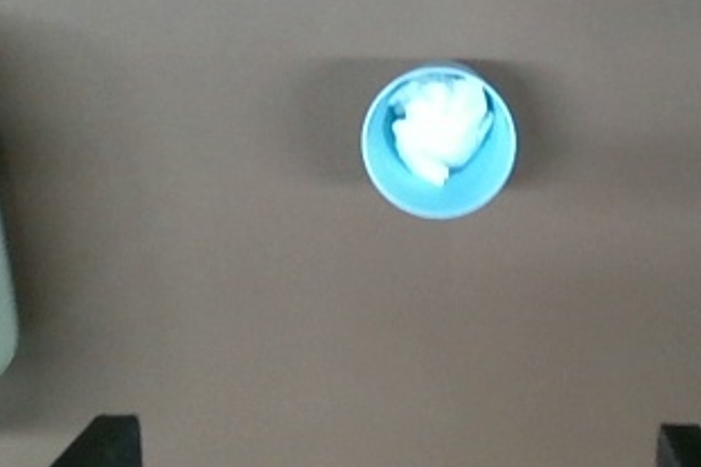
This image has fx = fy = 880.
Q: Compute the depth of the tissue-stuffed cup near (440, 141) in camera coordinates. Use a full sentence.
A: The camera sees the tissue-stuffed cup near (440, 141) at a depth of 48.8 centimetres.
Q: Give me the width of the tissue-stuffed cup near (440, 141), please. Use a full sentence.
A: The tissue-stuffed cup near (440, 141) has a width of 8.3 centimetres.
